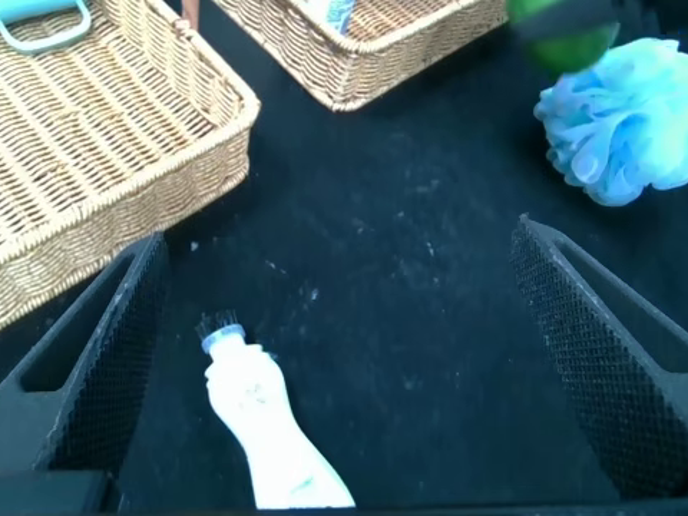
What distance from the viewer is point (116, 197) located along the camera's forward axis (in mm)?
249

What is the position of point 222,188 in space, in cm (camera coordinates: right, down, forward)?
(-9.0, -5.2, 33.7)

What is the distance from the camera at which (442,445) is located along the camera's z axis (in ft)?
0.977

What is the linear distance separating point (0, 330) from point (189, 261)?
0.120 metres

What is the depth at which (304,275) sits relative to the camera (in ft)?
1.079

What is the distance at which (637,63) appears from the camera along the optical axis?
0.382m

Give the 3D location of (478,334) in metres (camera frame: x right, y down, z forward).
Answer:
(0.095, 0.055, 0.342)

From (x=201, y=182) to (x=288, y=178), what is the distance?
0.255 feet

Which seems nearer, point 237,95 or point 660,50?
point 237,95

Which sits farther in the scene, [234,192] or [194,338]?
[234,192]

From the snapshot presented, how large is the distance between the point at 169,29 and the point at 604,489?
1.410ft

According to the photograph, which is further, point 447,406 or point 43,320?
point 447,406

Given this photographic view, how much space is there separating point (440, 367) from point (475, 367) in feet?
0.084

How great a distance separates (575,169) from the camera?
40.3 cm

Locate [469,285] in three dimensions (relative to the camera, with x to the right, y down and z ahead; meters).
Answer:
(0.094, 0.021, 0.360)

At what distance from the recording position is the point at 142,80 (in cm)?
36.4

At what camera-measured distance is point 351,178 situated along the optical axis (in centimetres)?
38.0

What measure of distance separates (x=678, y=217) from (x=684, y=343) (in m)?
0.446

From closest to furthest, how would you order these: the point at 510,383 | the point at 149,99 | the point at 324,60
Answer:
the point at 510,383 < the point at 149,99 < the point at 324,60

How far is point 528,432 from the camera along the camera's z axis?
1.036 ft

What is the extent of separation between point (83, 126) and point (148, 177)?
0.396 ft

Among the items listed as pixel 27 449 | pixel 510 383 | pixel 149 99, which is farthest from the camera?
pixel 149 99

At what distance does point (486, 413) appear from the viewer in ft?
1.035
